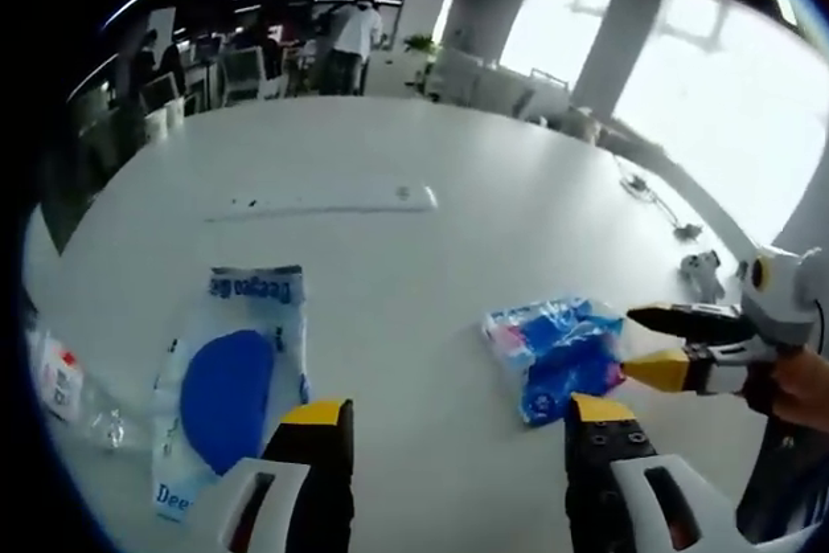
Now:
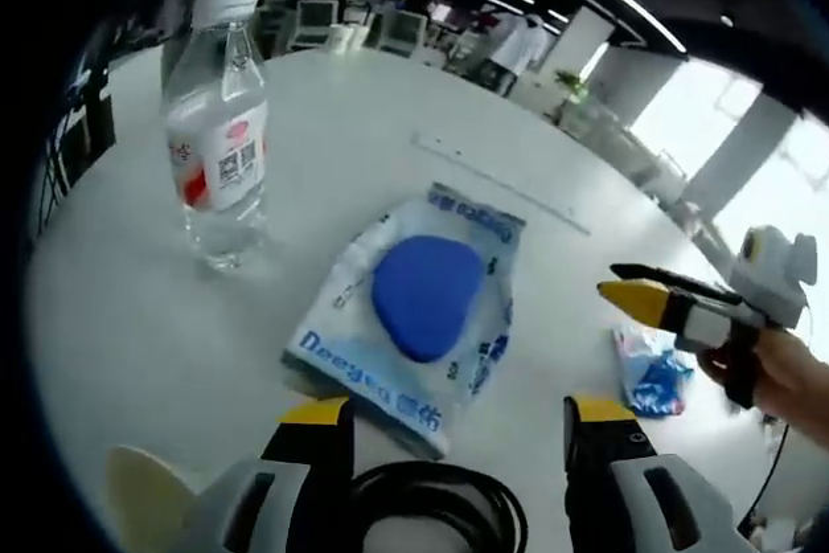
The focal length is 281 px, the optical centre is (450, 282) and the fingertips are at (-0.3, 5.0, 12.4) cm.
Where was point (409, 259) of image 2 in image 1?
[202, 377]
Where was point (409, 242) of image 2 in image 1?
[198, 358]
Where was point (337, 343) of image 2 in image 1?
[179, 486]
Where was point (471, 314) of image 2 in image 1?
[271, 407]
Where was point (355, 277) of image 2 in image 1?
[171, 418]
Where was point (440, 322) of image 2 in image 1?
[240, 431]
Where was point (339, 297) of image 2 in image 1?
[165, 444]
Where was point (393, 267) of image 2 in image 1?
[191, 394]
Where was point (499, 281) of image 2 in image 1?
[290, 354]
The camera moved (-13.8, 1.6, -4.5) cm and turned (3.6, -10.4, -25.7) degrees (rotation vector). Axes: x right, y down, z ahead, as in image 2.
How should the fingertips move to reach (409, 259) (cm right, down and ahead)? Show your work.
Same point in image 1: (202, 377)
Lens distortion: too large to triangulate
Estimated depth ≈ 20.3 cm
Right of the camera = (x - centre x) · depth / focal length = (409 - 450) · 20.3 / 281 = -3.0 cm
Down from the camera = (y - centre y) · depth / focal length = (259 - 282) · 20.3 / 281 = -1.7 cm
Offset = (right, down, depth) - fingertips = (-3.0, -1.7, 20.3) - (-0.3, 5.0, 12.4) = (-2.7, -6.7, 7.9) cm
Between the fingers? no
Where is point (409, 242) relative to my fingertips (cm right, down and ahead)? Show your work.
Same point in image 1: (198, 358)
Lens distortion: too large to triangulate
Estimated depth ≈ 21.3 cm
Right of the camera = (x - centre x) · depth / focal length = (409 - 450) · 21.3 / 281 = -3.1 cm
Down from the camera = (y - centre y) · depth / focal length = (242 - 282) · 21.3 / 281 = -3.0 cm
Offset = (right, down, depth) - fingertips = (-3.1, -3.0, 21.3) - (-0.3, 5.0, 12.4) = (-2.8, -8.0, 8.9) cm
Between the fingers? no
